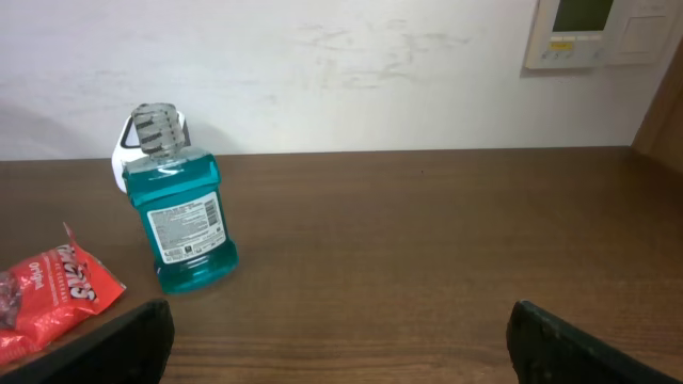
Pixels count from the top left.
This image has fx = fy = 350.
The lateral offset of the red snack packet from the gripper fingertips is 0.242 m left.
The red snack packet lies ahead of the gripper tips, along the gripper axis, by 0.162 m.
